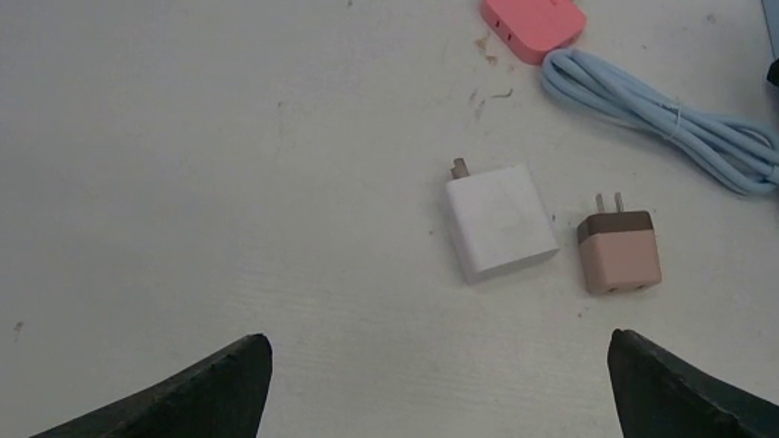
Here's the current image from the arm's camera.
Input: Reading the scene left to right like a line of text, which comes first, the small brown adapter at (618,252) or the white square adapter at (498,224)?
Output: the white square adapter
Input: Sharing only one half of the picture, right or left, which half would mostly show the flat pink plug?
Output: right
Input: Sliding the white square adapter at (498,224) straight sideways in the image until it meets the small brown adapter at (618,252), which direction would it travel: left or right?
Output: right
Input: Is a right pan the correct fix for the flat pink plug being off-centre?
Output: yes
